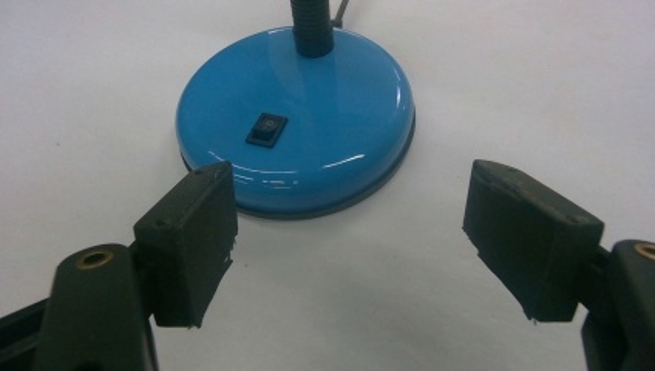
The black rocker switch — how wide is it in reality?
1.5 cm
For this image, determine the depth of the black rocker switch.
17.7 cm
